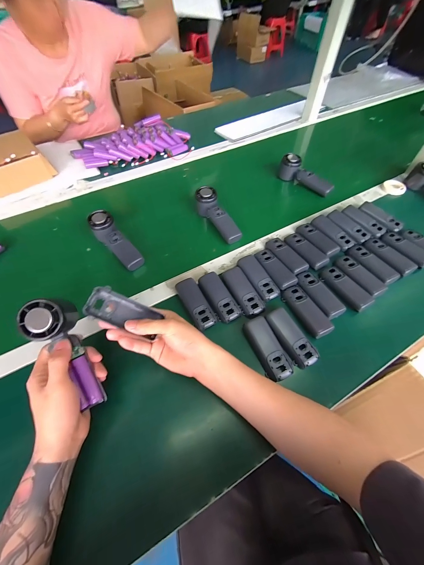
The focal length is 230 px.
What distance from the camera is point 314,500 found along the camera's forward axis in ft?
1.289

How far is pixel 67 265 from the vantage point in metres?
0.747

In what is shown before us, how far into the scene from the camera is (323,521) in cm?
37.7

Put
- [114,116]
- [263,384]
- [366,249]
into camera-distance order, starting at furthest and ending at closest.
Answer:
[114,116], [366,249], [263,384]

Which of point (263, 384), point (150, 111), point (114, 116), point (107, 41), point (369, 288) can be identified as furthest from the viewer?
point (150, 111)

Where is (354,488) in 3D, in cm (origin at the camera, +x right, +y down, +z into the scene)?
(15.6, 22.6, 25.0)

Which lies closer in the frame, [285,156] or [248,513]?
[248,513]

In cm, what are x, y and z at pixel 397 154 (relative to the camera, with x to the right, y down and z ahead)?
(90.1, -62.2, 110.5)

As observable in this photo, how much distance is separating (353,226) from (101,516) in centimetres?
70.7

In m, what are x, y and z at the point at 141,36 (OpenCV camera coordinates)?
(-0.265, -0.925, 0.856)

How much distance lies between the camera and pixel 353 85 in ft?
3.590

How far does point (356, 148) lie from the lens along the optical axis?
120.9 centimetres

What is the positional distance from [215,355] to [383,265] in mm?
399

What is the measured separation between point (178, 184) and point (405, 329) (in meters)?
0.873

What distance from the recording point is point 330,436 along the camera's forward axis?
0.269 meters

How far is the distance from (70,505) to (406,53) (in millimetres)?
2013

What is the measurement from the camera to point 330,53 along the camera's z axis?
0.715 meters

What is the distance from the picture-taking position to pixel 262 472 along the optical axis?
429 mm

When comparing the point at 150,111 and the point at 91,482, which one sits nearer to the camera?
the point at 91,482

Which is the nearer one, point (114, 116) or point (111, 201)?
point (111, 201)

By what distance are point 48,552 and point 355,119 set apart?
168.7 centimetres

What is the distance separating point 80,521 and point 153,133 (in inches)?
35.08

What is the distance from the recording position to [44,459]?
0.852 feet
